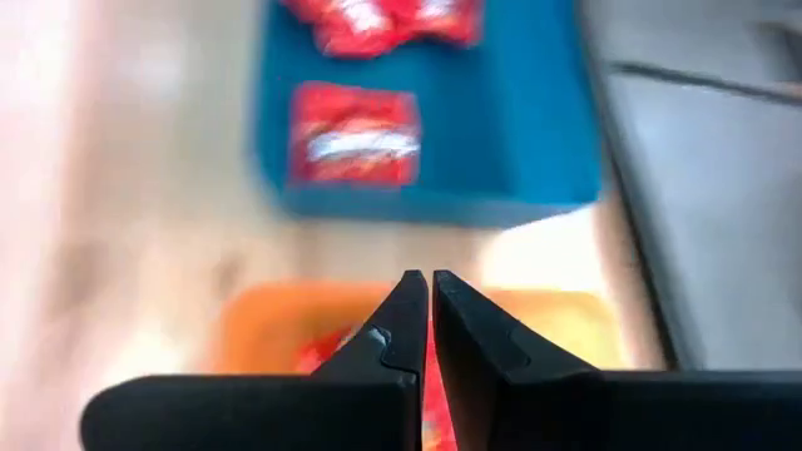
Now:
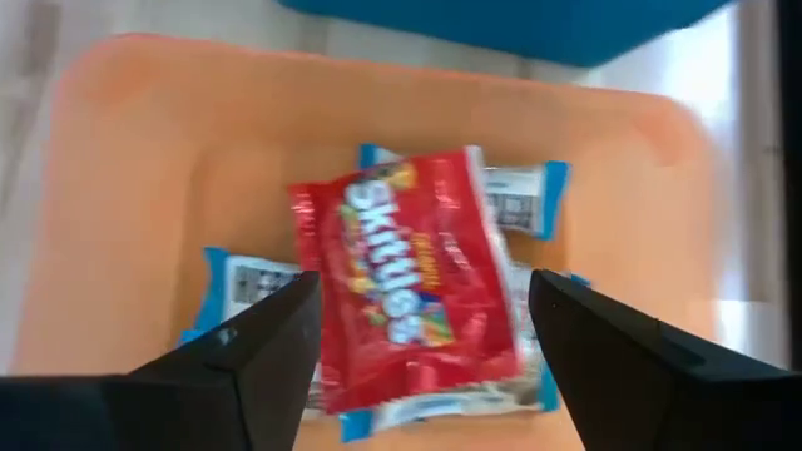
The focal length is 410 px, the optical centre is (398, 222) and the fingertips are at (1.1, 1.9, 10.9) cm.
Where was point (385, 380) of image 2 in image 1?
out of view
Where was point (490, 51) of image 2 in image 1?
[438, 229]
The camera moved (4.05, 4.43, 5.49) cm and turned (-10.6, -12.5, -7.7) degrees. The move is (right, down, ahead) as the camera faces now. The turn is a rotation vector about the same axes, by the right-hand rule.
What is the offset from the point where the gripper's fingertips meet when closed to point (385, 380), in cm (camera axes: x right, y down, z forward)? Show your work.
In image 1: out of view, so can't triangulate
Depth ≈ 13.1 cm
Right of the camera = (x − centre x) × depth ÷ focal length = (385 − 398) × 13.1 ÷ 410 = -0.4 cm
Down from the camera = (y − centre y) × depth ÷ focal length = (380 − 222) × 13.1 ÷ 410 = 5.0 cm
From the fingertips = (right, down, depth) − fingertips = (-0.4, 5.0, 13.1) − (1.1, 1.9, 10.9) = (-1.5, 3.1, 2.2) cm
Between the fingers? no
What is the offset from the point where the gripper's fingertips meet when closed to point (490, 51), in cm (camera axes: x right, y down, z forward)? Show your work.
In image 1: (438, 229)
Lens distortion: small
Without the rotation = (438, 229) rotated by (10.6, 12.5, 7.7) degrees = (537, 163)
Shift in y = 163 − 51 = 112 px
Pixels from centre = 163 − 222 = -59 px
Depth = (focal length × move down − pixels from centre × move ahead) ÷ shift = (410 × 4.43 − (-59) × 5.49) ÷ 112 = (1816.3 − (-323.91)) ÷ 112 = 2140.21 ÷ 112 = 19.1 cm
Right of the camera = (x − centre x) × depth ÷ focal length = (490 − 398) × 19.1 ÷ 410 = 4.3 cm
Down from the camera = (y − centre y) × depth ÷ focal length = (51 − 222) × 19.1 ÷ 410 = -8.0 cm
From the fingertips = (right, down, depth) − fingertips = (4.3, -8.0, 19.1) − (1.1, 1.9, 10.9) = (3.2, -9.9, 8.2) cm
Between the fingers? no
